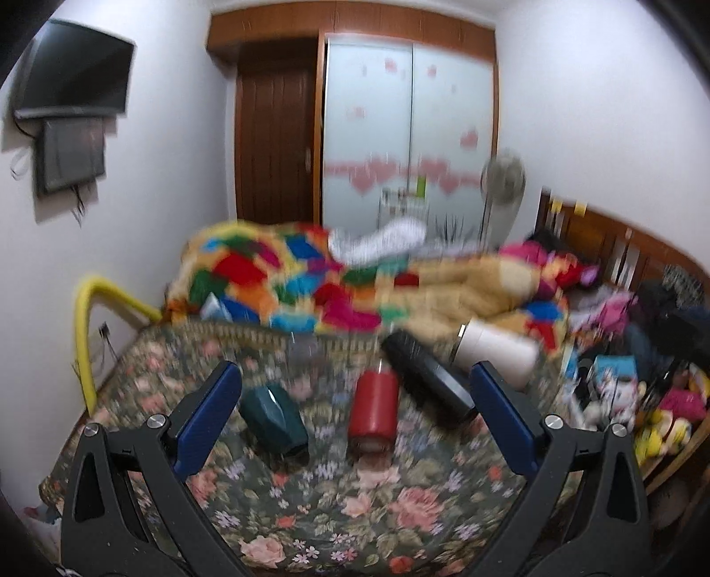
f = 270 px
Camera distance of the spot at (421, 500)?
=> Somewhere near 236 millimetres.
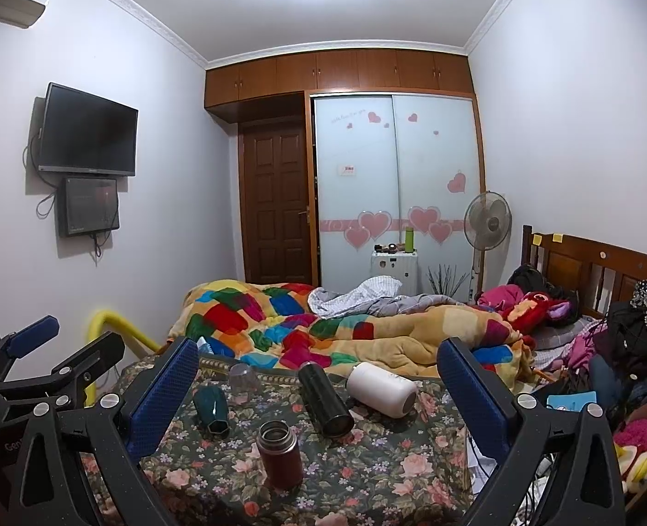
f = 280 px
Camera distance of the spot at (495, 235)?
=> Somewhere near 1742 millimetres.
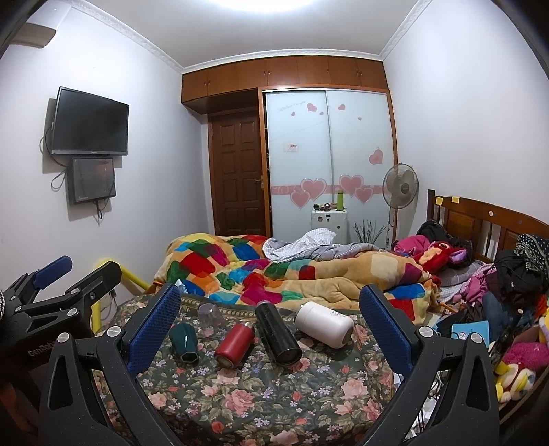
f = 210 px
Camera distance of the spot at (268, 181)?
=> Somewhere near 2299 millimetres.
